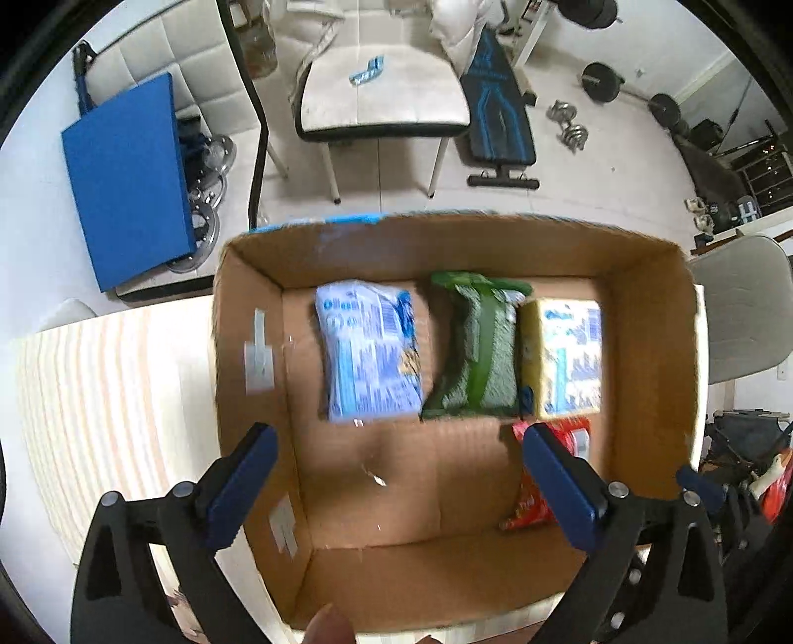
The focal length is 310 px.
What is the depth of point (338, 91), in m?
0.533
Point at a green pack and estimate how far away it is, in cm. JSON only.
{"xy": [477, 383], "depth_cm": 19.6}
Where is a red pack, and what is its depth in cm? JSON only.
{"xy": [533, 510], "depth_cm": 20.5}
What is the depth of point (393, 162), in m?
0.935
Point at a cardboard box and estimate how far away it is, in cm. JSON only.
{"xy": [378, 519], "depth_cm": 21.9}
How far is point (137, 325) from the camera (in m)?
0.219
